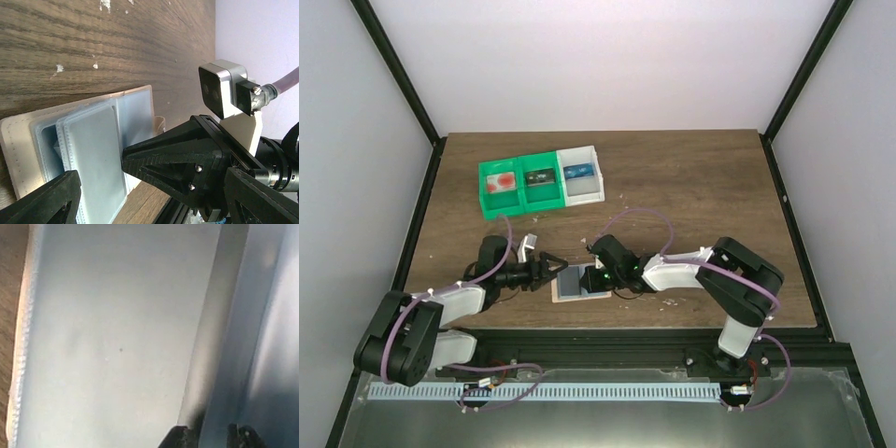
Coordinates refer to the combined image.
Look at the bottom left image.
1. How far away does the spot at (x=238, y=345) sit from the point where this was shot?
0.089 meters
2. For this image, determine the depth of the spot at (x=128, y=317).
0.103 meters
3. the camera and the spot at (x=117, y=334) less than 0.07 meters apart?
no
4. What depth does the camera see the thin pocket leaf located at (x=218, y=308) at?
0.088 meters
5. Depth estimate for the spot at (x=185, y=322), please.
0.094 meters
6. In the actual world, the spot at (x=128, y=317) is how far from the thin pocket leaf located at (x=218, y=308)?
0.024 meters
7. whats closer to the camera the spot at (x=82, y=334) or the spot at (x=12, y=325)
the spot at (x=82, y=334)
